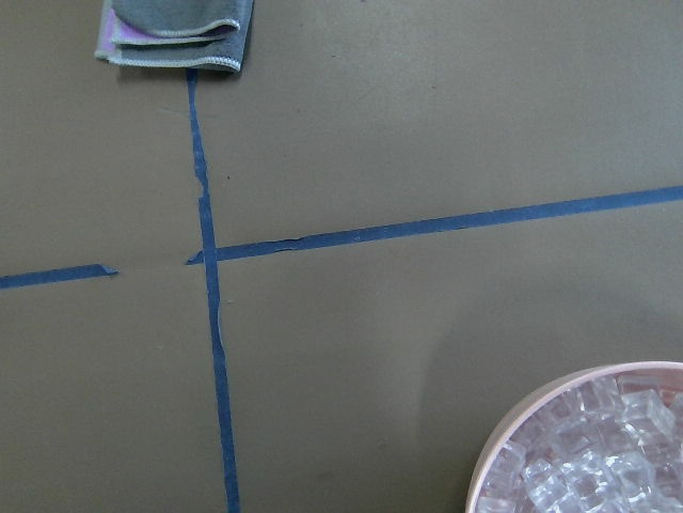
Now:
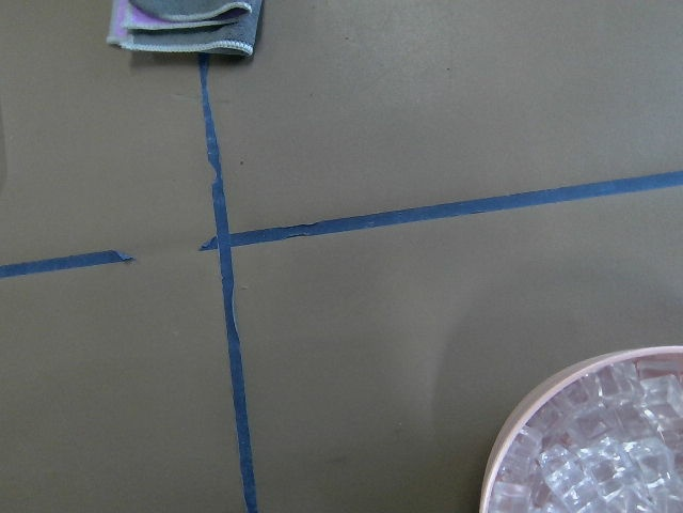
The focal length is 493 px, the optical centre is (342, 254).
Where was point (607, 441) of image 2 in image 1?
[590, 456]
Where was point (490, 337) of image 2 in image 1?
[474, 351]
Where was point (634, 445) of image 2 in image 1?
[616, 459]
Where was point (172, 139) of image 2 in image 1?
[159, 153]
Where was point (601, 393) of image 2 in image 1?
[583, 408]
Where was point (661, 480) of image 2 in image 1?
[642, 494]
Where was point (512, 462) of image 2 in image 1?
[496, 477]
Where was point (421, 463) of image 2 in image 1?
[406, 478]
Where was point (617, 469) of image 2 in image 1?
[599, 484]
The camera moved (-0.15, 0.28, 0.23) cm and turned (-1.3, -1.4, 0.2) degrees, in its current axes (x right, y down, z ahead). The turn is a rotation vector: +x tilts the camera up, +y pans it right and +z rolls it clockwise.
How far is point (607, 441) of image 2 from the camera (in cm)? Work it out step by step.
In image 1: (590, 456)
Lens distortion: small
Corrected for the turn = (590, 456) rotated by (1.3, 1.4, -0.2) degrees = (604, 445)
Disparity in y = 445 - 441 = 4 px, too small to triangulate
Depth ≈ 28.9 cm
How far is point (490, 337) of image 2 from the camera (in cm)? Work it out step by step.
In image 1: (474, 351)
Lens distortion: small
Corrected for the turn = (474, 351) rotated by (1.3, 1.4, -0.2) degrees = (487, 340)
Disparity in x = 487 - 490 = -3 px, too small to triangulate
Depth ≈ 35.5 cm
